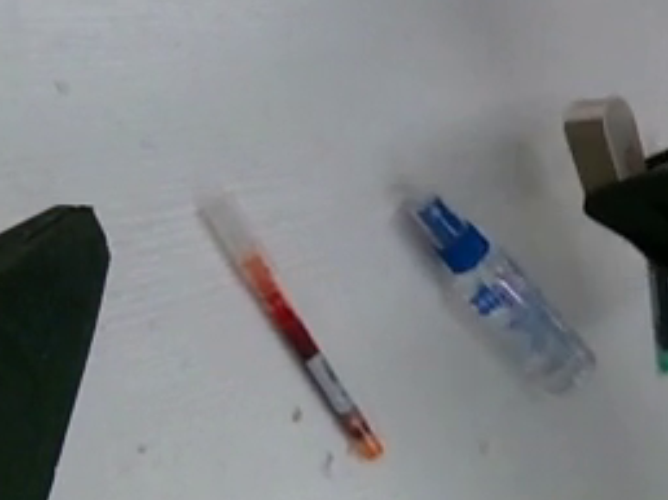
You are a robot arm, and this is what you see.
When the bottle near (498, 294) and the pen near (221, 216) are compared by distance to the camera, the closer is the pen.
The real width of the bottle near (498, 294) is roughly 3.5 centimeters.
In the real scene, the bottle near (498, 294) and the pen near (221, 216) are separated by 15.3 centimeters, point to point.
